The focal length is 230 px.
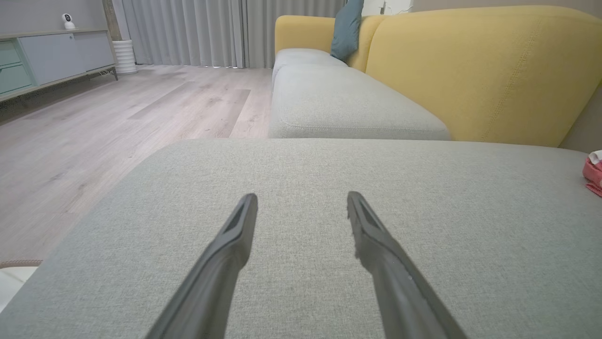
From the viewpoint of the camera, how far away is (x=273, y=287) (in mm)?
205

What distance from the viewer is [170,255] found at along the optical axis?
0.23m

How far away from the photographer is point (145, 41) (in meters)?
3.18

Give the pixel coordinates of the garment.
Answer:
(593,172)

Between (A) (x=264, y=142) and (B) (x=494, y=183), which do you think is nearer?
(B) (x=494, y=183)

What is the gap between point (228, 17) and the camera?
3.09 m

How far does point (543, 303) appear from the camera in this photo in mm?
200

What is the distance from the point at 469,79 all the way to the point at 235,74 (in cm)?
288.1

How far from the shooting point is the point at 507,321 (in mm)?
189

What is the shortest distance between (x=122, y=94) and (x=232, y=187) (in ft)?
7.74

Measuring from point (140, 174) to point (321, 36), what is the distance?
271.7cm

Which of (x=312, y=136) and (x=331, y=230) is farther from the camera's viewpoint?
(x=312, y=136)

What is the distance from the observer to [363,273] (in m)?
0.22

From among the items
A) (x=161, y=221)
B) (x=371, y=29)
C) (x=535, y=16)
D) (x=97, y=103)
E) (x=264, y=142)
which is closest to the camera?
(x=161, y=221)

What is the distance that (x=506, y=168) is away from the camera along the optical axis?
38.8cm

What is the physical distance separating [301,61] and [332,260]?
1.66m

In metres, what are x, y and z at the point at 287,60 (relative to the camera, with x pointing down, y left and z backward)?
(-0.888, 0.102, -1.708)

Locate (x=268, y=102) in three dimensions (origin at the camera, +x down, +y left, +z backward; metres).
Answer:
(-0.659, 0.282, -1.969)
